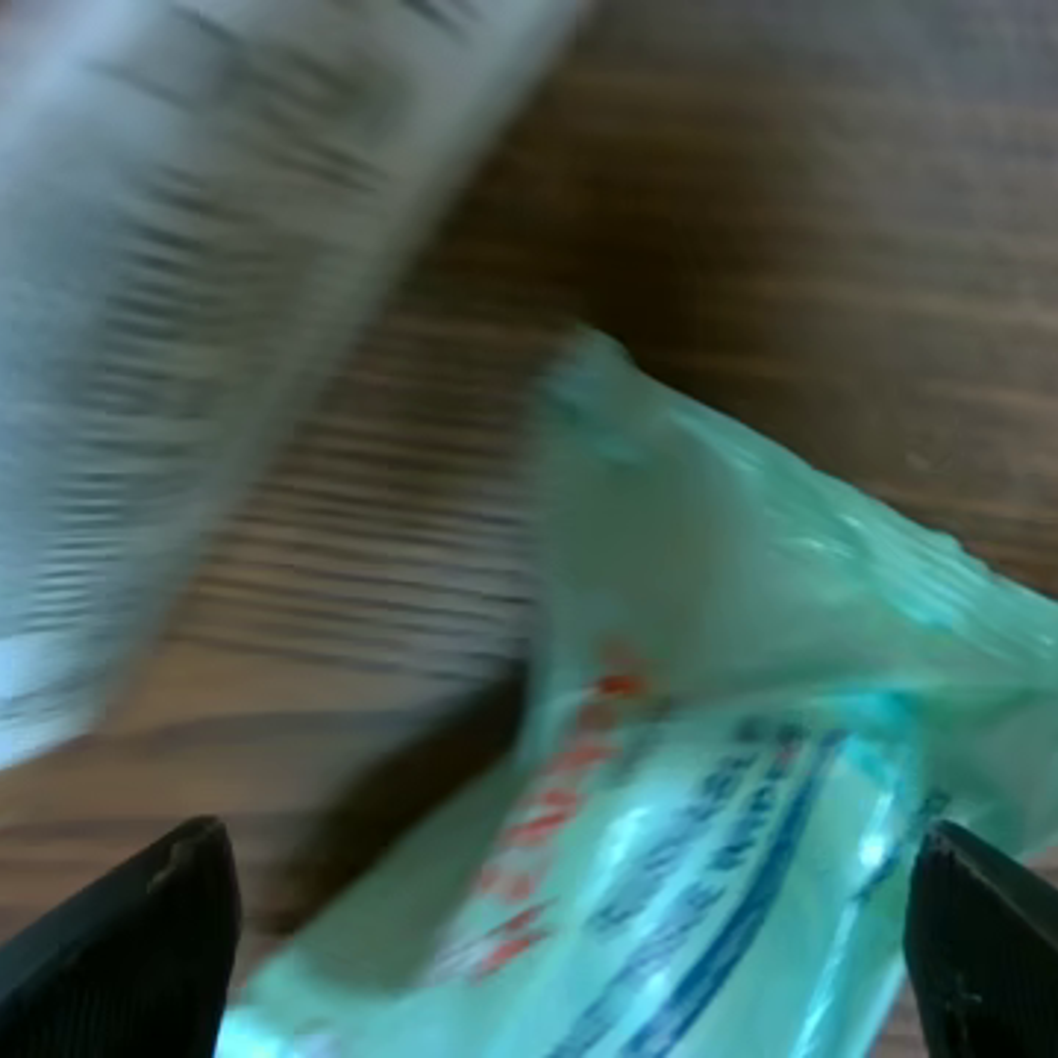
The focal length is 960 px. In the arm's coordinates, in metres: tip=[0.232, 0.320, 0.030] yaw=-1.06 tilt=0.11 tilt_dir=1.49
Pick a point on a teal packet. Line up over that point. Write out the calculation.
Teal packet: pixel (806, 692)
Spot straight below the gripper: (580, 774)
Offset right in the picture: about 0.025 m
Offset up in the picture: about 0.009 m
Picture right, in the arm's axes = (cos(yaw), sin(yaw)) = (cos(-1.06), sin(-1.06)) = (0.489, -0.872)
Picture up, in the arm's axes = (-sin(yaw), cos(yaw)) = (0.872, 0.489)
Move = offset right * picture right + offset up * picture up = 0.025 * (0.489, -0.872) + 0.009 * (0.872, 0.489) = (0.020, -0.017) m
Target = tip + move = (0.232, 0.320) + (0.020, -0.017) = (0.252, 0.303) m
Length of the move = sqrt(0.020^2 + (-0.017)^2) = 0.026 m
Lined up before moving (within 0.02 m)? 0.026 >= 0.02, so no
